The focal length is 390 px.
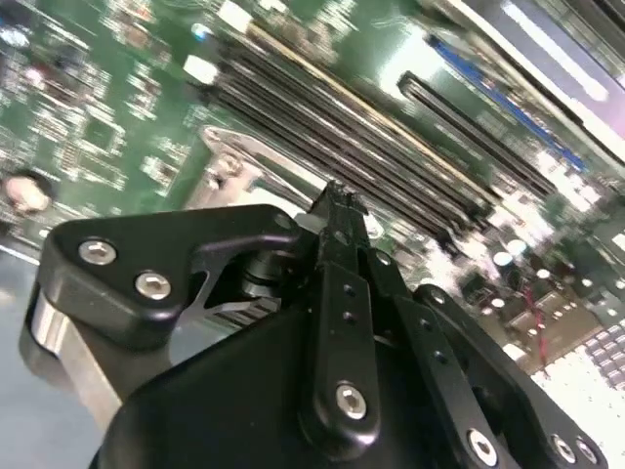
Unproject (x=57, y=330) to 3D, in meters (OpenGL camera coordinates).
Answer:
(-0.046, -0.018, -0.070)

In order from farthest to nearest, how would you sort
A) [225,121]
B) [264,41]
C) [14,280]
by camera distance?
[14,280] > [225,121] > [264,41]

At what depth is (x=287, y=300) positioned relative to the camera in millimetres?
110

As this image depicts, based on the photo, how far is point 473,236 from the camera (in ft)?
0.62

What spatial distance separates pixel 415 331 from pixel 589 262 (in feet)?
0.56

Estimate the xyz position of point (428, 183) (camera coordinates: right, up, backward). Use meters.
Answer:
(0.057, 0.024, -0.188)

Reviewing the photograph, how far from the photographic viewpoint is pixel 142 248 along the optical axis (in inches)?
2.99

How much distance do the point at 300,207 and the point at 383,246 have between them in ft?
0.17

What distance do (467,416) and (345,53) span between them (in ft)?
0.46

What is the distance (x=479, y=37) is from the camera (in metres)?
0.10

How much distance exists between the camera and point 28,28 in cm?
15.6

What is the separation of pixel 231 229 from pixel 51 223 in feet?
0.55

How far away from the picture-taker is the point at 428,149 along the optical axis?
179mm

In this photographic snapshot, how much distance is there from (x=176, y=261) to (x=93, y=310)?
17mm

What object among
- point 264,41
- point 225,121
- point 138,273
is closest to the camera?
point 138,273

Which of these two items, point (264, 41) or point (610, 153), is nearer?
point (610, 153)

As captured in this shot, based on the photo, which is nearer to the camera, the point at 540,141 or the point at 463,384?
the point at 463,384

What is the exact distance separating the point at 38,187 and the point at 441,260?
214mm

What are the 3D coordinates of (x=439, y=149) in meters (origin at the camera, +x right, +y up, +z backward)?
(0.060, 0.039, -0.180)

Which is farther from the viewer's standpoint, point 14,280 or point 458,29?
point 14,280

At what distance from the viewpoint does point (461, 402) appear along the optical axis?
0.07 m

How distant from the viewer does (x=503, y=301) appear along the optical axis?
0.22m

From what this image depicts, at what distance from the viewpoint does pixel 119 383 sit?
6.2 centimetres
